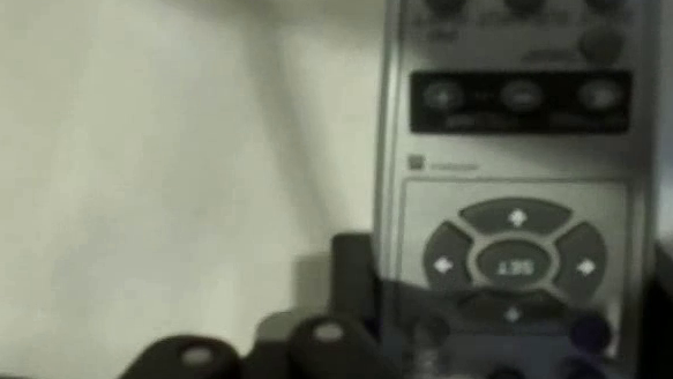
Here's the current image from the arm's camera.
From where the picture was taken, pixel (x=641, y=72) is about 5.2 in away.
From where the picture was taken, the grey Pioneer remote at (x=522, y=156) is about 5.3 in away.
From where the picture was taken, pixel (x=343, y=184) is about 6.3 in away.
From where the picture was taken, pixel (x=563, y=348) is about 5.6 in away.
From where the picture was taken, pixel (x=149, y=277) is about 6.6 in away.
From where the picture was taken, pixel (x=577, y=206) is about 5.4 in away.
